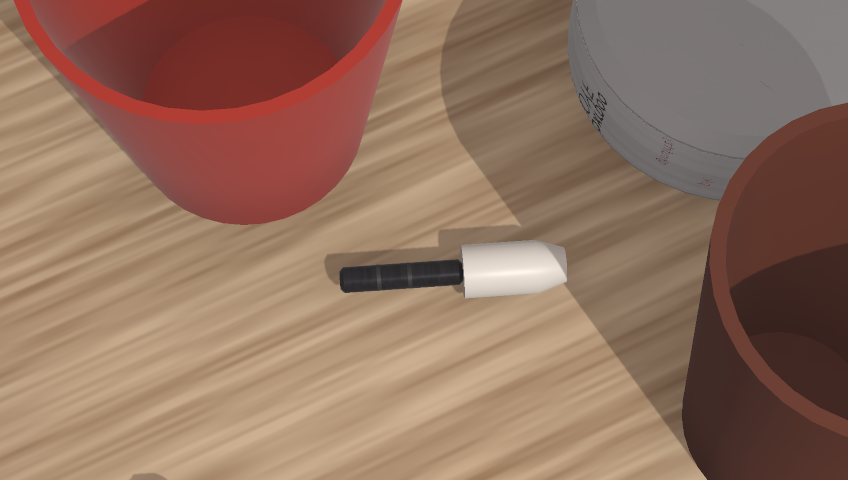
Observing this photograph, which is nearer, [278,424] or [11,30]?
[278,424]

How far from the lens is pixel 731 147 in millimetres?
413

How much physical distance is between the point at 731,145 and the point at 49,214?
0.556 feet

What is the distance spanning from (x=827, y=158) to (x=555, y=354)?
0.10 metres

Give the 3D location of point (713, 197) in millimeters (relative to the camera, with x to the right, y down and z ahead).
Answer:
(72, -11, 438)

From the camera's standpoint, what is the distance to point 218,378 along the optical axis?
42.6 centimetres

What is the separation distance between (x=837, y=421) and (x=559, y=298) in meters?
0.13

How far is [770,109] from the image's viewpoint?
16.29 inches

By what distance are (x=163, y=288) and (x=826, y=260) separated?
160 millimetres

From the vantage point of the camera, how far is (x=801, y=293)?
0.41m

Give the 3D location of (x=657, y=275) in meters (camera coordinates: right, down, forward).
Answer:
(0.058, 0.009, 0.436)

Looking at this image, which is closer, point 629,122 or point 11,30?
point 629,122

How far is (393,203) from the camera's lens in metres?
0.44

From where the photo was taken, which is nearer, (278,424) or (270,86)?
(278,424)

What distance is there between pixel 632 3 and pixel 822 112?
0.324 ft

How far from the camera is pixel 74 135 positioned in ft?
1.47

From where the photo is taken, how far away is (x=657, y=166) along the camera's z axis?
17.06 inches

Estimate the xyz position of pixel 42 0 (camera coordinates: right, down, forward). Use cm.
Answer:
(-8.2, -5.1, 37.6)

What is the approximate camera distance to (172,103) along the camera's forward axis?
1.469 feet

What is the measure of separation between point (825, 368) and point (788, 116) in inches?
2.44

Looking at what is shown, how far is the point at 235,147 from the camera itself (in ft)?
1.22
